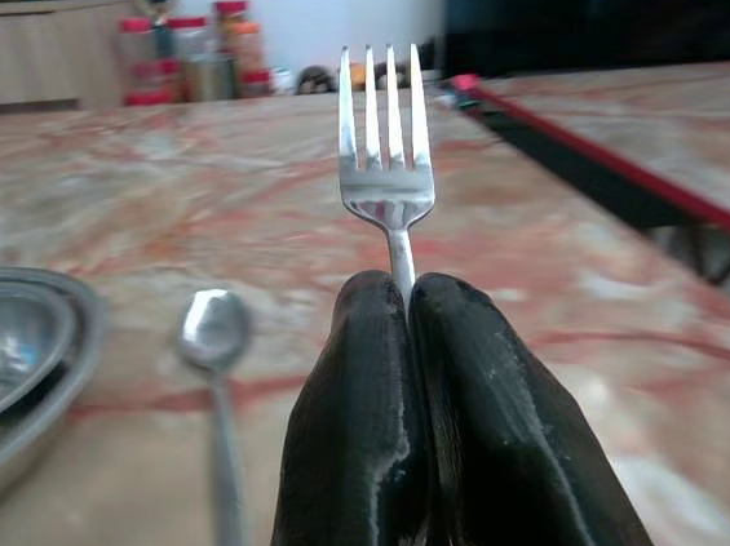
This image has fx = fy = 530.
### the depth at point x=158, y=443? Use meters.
Approx. 0.230 m.

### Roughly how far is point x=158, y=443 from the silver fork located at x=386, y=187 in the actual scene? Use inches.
Approx. 6.7 in.

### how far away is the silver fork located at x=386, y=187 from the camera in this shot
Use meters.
Approx. 0.128 m.

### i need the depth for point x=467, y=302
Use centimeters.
Approx. 7.9 cm.

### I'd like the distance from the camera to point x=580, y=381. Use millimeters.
Approx. 261 mm.

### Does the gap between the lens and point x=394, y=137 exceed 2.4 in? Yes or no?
Yes.

